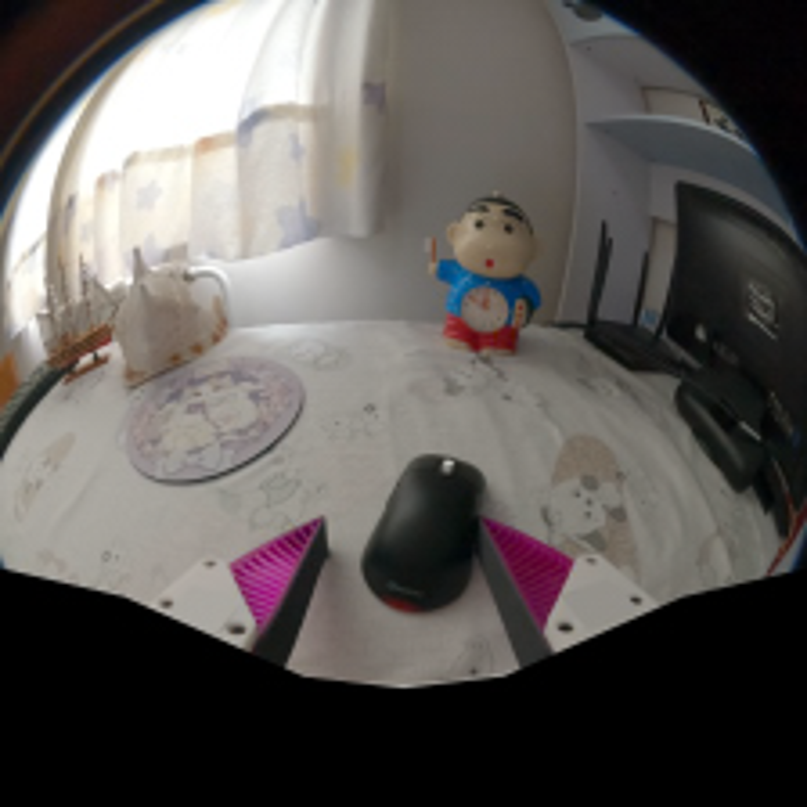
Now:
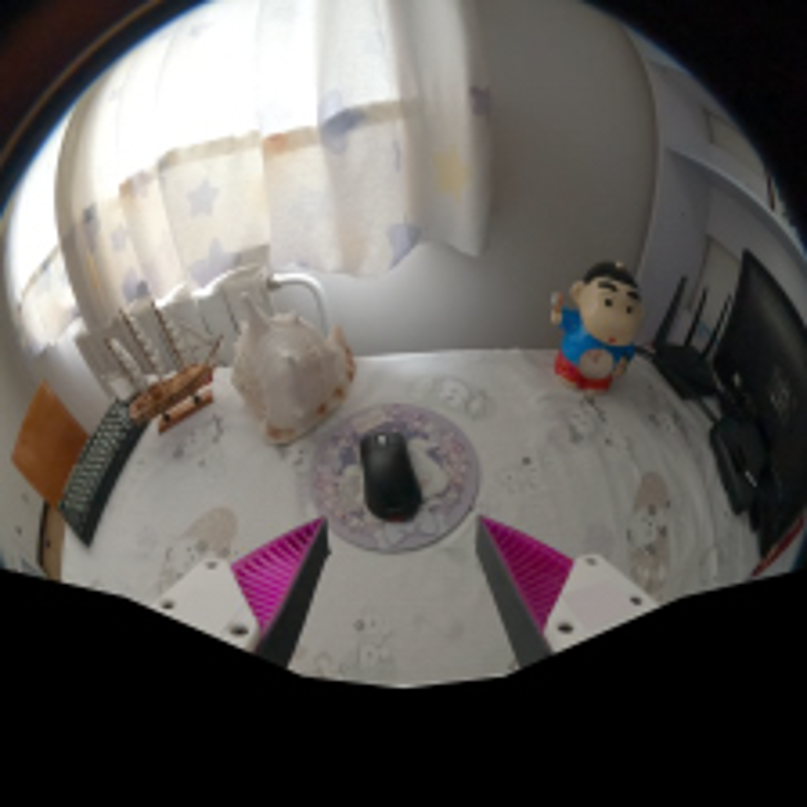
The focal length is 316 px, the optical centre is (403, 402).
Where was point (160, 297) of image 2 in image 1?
[104, 281]
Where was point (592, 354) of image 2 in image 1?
[478, 298]
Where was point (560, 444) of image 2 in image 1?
[426, 395]
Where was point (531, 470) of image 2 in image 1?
[373, 418]
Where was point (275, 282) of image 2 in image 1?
[190, 275]
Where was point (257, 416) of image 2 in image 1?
[125, 364]
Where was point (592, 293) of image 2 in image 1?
[465, 225]
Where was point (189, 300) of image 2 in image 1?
[123, 287]
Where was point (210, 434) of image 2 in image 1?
[93, 382]
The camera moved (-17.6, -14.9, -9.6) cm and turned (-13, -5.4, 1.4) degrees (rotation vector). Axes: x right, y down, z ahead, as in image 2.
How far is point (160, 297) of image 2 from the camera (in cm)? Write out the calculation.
Same point in image 1: (104, 281)
Lens distortion: too large to triangulate
Depth by eye ≈ 58.9 cm
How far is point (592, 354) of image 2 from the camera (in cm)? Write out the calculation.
Same point in image 1: (478, 298)
Lens distortion: too large to triangulate
Depth by eye ≈ 44.1 cm
